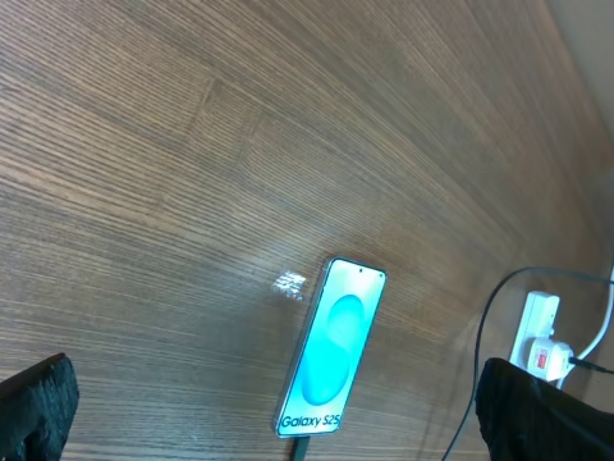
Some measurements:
[INFO] depth to the phone: 0.331 metres.
[INFO] longest side of the phone: 0.145 metres.
